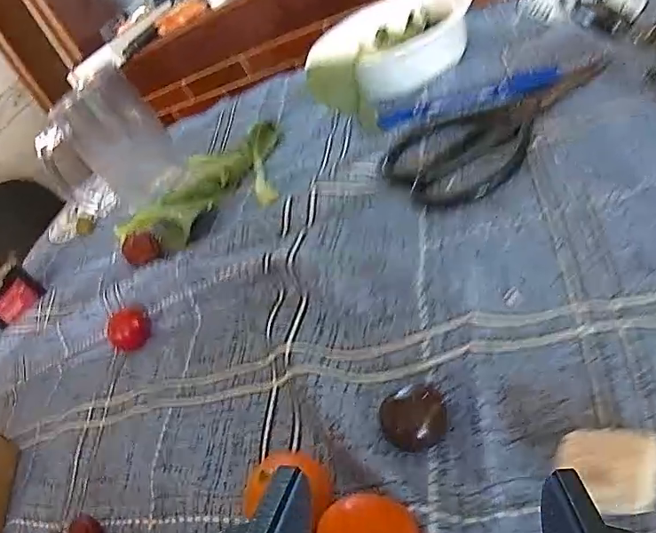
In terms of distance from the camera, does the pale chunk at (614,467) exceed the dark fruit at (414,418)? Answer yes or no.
No.
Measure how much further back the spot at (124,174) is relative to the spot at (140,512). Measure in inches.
~9.2 inches.
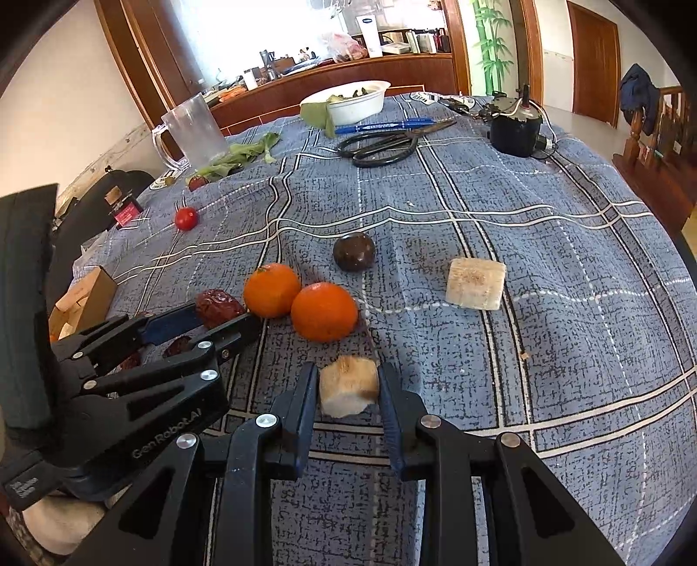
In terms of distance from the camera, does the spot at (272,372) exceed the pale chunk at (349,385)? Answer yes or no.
Yes.
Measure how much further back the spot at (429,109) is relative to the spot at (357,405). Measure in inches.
~8.4 inches.
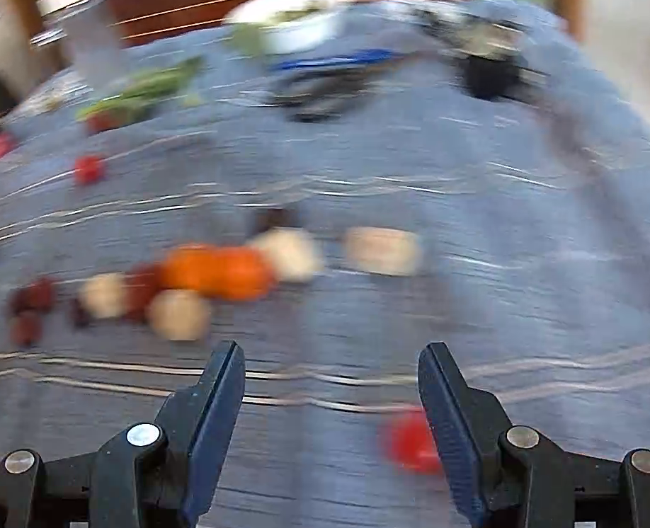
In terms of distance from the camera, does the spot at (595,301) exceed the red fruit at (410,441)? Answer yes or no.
Yes.
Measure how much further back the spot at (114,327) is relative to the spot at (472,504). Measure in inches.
~7.8 inches.
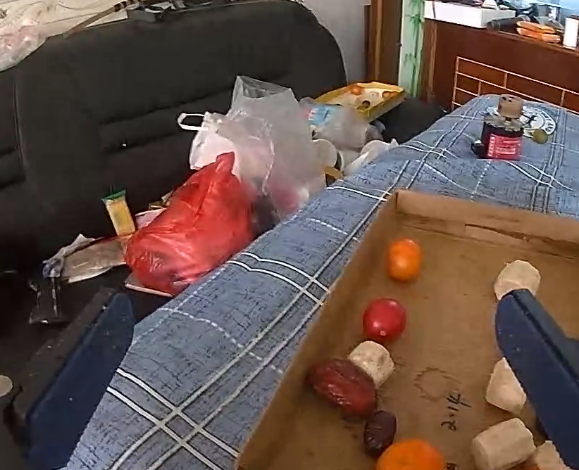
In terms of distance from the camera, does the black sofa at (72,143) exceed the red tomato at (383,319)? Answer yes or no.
Yes.
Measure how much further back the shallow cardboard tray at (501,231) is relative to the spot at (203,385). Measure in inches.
~4.6 inches.
